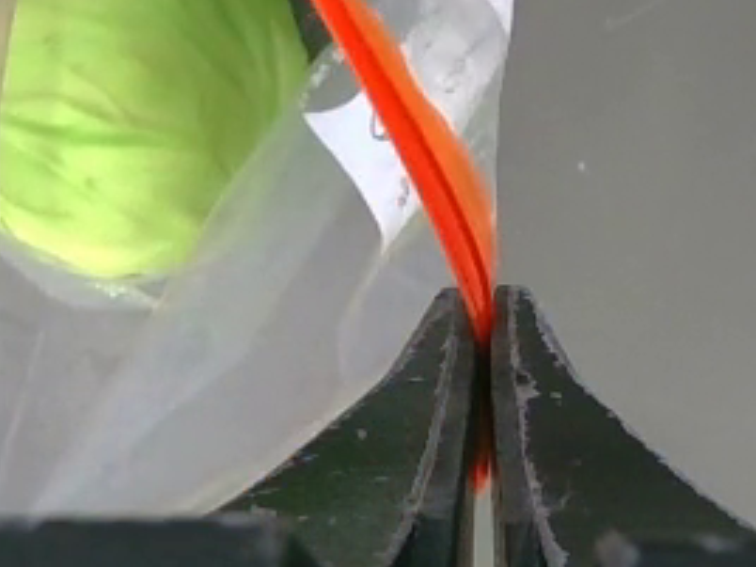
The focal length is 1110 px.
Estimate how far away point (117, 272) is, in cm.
29.6
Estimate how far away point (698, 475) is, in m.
0.345
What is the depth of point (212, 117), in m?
0.285
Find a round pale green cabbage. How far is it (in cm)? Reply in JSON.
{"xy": [142, 94], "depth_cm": 27.3}
